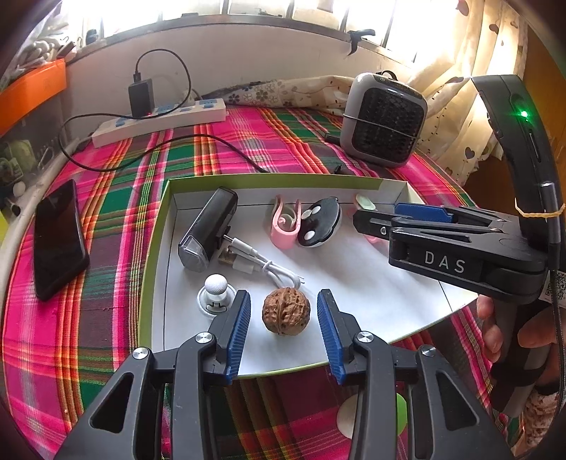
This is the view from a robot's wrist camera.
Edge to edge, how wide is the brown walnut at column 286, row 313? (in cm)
2.7 centimeters
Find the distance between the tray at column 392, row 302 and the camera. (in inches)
6.0 inches
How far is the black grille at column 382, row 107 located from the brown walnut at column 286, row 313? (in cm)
27.5 centimeters
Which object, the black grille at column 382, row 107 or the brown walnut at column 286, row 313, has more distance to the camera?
The black grille
